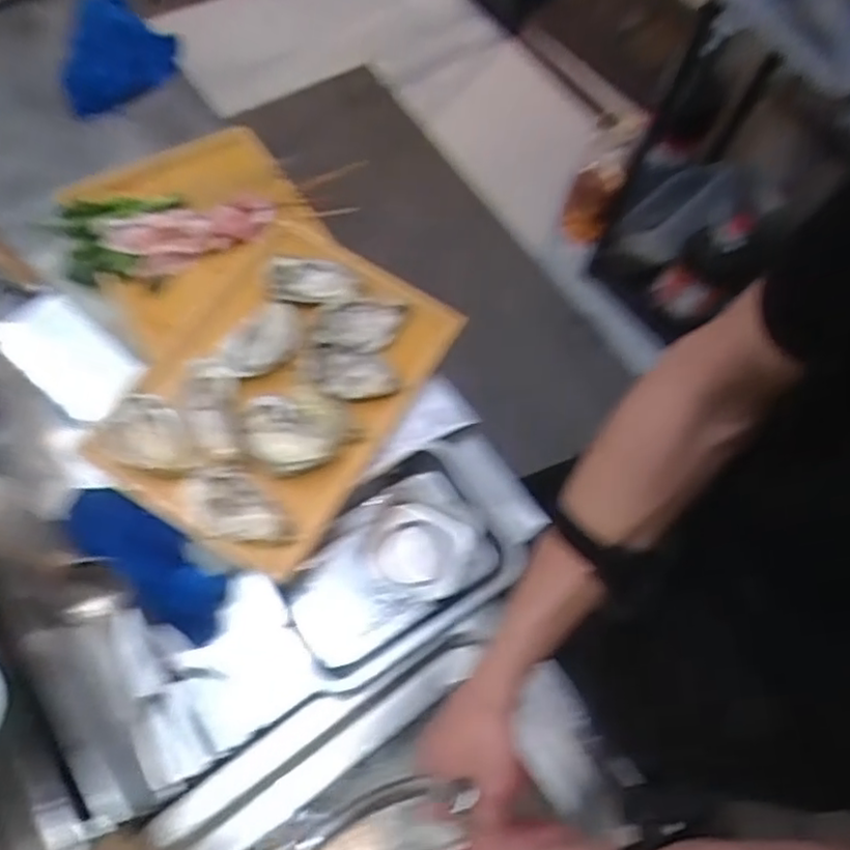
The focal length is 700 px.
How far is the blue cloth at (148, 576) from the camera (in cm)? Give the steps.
Opposite edges: (78, 494), (216, 625)
Real size: about 19.5 cm
Size in the image = sqrt((216 - 78)^2 + (625 - 494)^2) = 190 px
Distance from the camera = focal length * real size / size in the image = 700 * 19.5 / 190 = 71.8 cm
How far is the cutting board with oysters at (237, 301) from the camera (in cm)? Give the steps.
Opposite edges: (361, 256), (175, 526)
Real size: about 36.5 cm
Size in the image = sqrt((361 - 175)^2 + (526 - 256)^2) = 328 px
Distance from the camera = focal length * real size / size in the image = 700 * 36.5 / 328 = 77.9 cm
